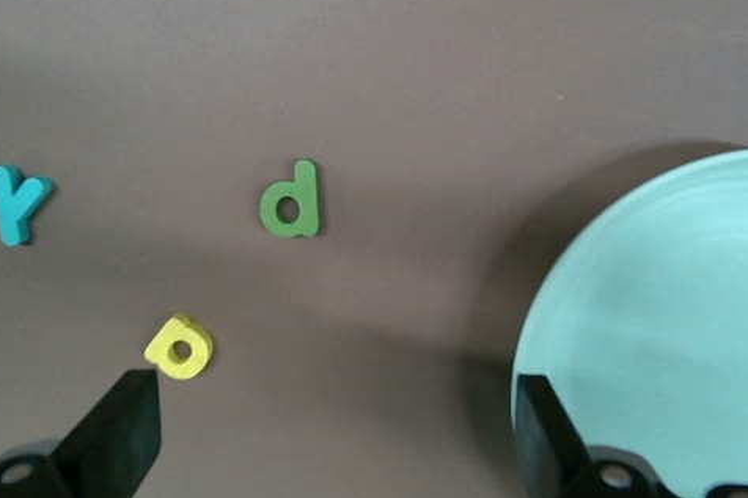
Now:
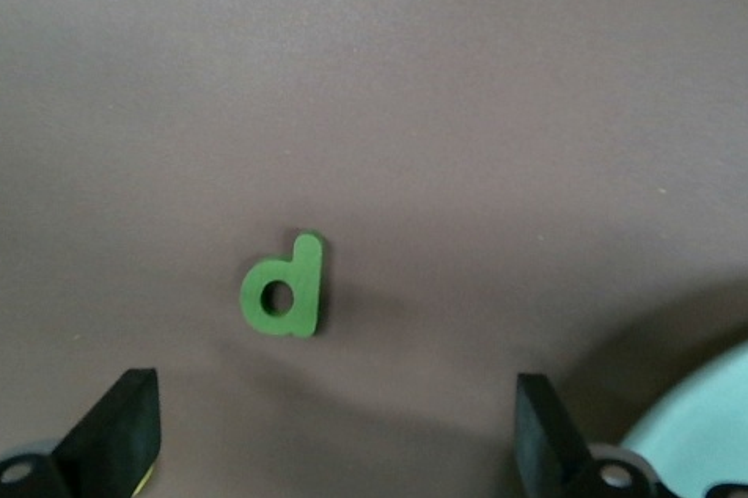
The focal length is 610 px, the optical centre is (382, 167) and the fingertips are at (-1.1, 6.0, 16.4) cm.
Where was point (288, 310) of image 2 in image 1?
[296, 218]
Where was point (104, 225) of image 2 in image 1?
[153, 174]
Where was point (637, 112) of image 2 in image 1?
[534, 41]
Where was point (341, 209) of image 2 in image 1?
[326, 140]
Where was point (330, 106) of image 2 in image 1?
[308, 64]
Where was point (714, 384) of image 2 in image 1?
[594, 235]
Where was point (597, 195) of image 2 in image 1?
[511, 106]
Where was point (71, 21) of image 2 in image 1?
[109, 25]
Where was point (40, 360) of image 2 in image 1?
[118, 280]
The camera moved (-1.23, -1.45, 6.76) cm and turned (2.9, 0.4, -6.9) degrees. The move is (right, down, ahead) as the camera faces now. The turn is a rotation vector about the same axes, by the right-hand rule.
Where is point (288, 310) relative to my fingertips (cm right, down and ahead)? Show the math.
Match in image 1: (296, 218)
Lens distortion: small
Corrected for the turn = (296, 218) rotated by (-2.9, -0.4, 6.9) degrees = (284, 238)
Disparity in y = 238 - 310 = -72 px
Pixels from centre = 238 - 167 = 71 px
Depth = (focal length × move down - pixels from centre × move ahead) / disparity = (610 × (-1.45) - 71 × 6.76) / (-72) = (-884.5 - 479.96) / (-72) = -1364.46 / (-72) = 19.0 cm
Right of the camera = (x - centre x) × depth / focal length = (288 - 382) × 19.0 / 610 = -2.9 cm
Down from the camera = (y - centre y) × depth / focal length = (310 - 167) × 19.0 / 610 = 4.5 cm
Offset = (right, down, depth) - fingertips = (-2.9, 4.5, 19.0) - (-1.1, 6.0, 16.4) = (-1.8, -1.5, 2.6) cm
Between the fingers? no
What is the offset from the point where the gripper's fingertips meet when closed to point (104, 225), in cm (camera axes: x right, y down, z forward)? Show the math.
Match in image 1: (153, 174)
Lens distortion: small
Corrected for the turn = (153, 174) rotated by (-2.9, -0.4, 6.9) degrees = (147, 177)
Disparity in y = 177 - 225 = -48 px
Pixels from centre = 177 - 167 = 10 px
Depth = (focal length × move down - pixels from centre × move ahead) / disparity = (610 × (-1.45) - 10 × 6.76) / (-48) = (-884.5 - 67.6) / (-48) = -952.1 / (-48) = 19.8 cm
Right of the camera = (x - centre x) × depth / focal length = (104 - 382) × 19.8 / 610 = -9.0 cm
Down from the camera = (y - centre y) × depth / focal length = (225 - 167) × 19.8 / 610 = 1.9 cm
Offset = (right, down, depth) - fingertips = (-9.0, 1.9, 19.8) - (-1.1, 6.0, 16.4) = (-7.9, -4.1, 3.4) cm
Between the fingers? no
